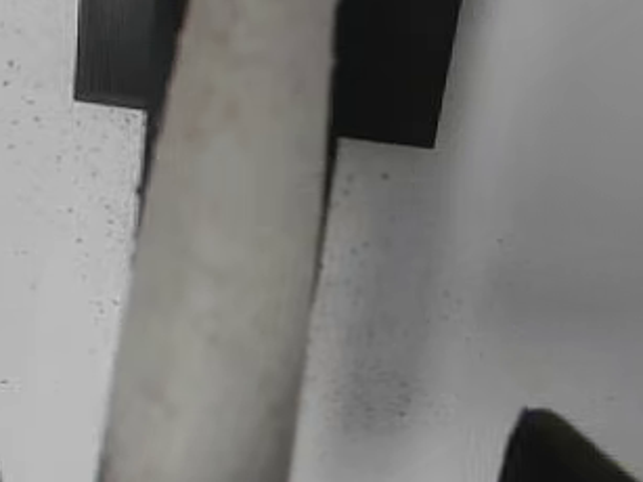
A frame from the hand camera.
the pale knife handle seen at column 212, row 327 range from camera - 8.6 centimetres.
camera-to-point at column 361, row 28 distance - 21.7 centimetres.
depth of the point at column 168, row 401 - 8.7 centimetres.
distance camera to the point at column 59, row 11 - 21.8 centimetres.
farther one between the point at column 40, row 286 and the point at column 260, row 451 - The point at column 40, row 286.
Distance (the point at column 260, row 451, the pale knife handle seen at column 212, row 327) - 1.2 centimetres.
measured distance the point at column 59, row 11 to the point at column 610, row 177 - 12.5 centimetres.
depth to the point at column 602, row 210 - 23.5 centimetres.
